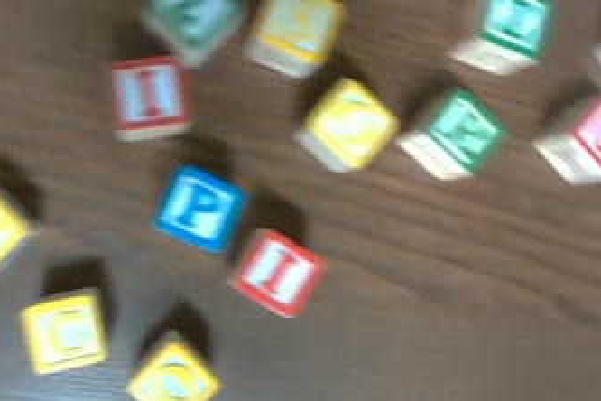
Is the breadth of the red-bordered cube at [282, 268] smaller than 0.89 inches? True or false?
False
